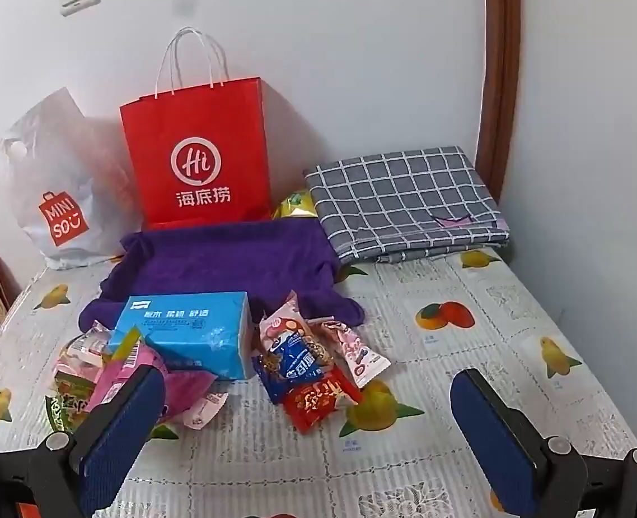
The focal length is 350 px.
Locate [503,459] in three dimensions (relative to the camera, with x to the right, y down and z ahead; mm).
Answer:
(45, 48, 64)

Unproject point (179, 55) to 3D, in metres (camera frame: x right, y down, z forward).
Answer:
(-0.242, -0.365, 0.500)

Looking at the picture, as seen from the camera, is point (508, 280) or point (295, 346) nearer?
point (295, 346)

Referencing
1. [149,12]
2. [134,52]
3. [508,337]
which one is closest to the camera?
[508,337]

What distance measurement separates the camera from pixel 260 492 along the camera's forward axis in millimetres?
244

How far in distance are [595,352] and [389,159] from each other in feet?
1.730

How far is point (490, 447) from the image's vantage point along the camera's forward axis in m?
0.072

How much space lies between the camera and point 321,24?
510 mm

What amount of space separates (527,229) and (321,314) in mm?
486

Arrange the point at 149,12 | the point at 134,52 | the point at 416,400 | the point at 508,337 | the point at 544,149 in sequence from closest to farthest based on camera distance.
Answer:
the point at 416,400 < the point at 508,337 < the point at 149,12 < the point at 134,52 < the point at 544,149

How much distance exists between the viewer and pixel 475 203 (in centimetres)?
61.2

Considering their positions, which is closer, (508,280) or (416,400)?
(416,400)

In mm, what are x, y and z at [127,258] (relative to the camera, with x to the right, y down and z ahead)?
(-313, -4, 506)

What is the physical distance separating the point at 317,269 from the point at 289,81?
0.351 m

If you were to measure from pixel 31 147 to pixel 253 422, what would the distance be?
0.525m

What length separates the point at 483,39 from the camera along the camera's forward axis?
543 mm

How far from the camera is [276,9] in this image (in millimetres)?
482

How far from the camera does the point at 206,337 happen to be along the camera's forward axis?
13.00 inches

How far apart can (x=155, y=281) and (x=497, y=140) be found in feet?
2.339

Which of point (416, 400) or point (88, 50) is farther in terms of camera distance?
point (88, 50)

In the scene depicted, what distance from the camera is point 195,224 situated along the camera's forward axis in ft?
1.912

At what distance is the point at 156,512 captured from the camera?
0.712ft

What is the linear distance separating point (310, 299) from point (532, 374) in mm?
285
